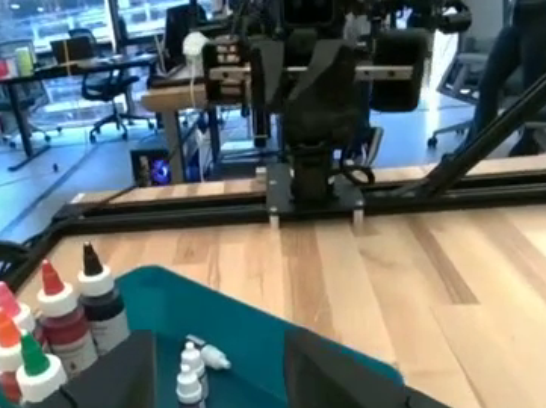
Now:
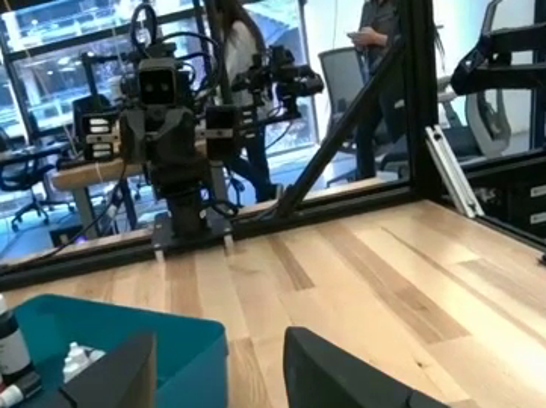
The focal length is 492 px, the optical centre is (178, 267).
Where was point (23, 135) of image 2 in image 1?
[111, 41]
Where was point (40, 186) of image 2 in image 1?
[121, 98]
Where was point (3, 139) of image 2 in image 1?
[91, 45]
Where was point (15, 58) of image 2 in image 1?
out of view
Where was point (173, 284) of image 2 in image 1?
[291, 263]
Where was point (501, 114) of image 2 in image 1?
out of view
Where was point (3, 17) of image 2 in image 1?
out of view
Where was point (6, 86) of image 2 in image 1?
out of view
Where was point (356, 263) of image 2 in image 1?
[533, 279]
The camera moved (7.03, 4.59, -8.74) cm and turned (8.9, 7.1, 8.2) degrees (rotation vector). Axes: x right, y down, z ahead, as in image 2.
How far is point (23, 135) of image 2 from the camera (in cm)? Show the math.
Same point in image 1: (111, 41)
Lens distortion: small
Corrected for the turn = (111, 41) rotated by (-8.9, -7.1, -8.2) degrees = (27, 139)
Disparity in x = 27 - 23 = 4 px, too small to triangulate
Estimated depth ≈ 444.0 cm
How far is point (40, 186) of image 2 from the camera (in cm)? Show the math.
Same point in image 1: (121, 98)
Lens distortion: small
Corrected for the turn = (121, 98) rotated by (-8.9, -7.1, -8.2) degrees = (44, 190)
Disparity in x = 44 - 40 = 4 px, too small to triangulate
Estimated depth ≈ 433.9 cm
